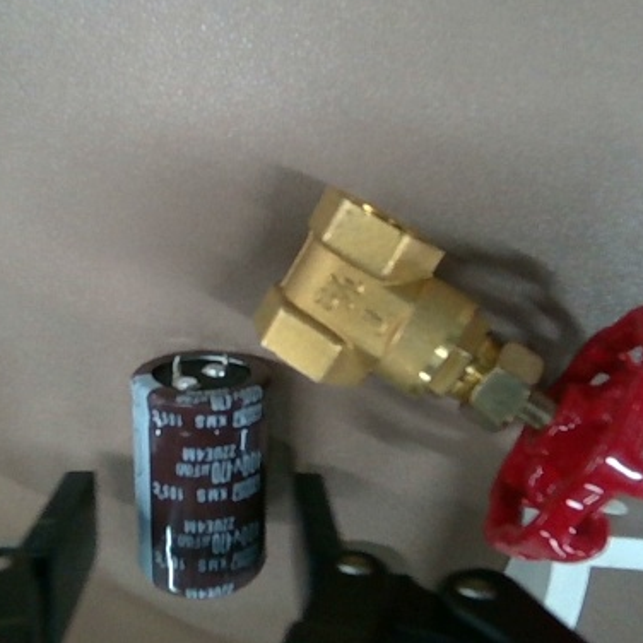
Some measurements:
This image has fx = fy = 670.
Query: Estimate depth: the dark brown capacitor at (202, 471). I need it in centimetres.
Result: Roughly 13.2 cm.
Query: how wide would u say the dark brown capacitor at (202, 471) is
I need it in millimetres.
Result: Around 28 mm across.
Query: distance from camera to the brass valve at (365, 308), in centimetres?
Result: About 12.7 cm from the camera.
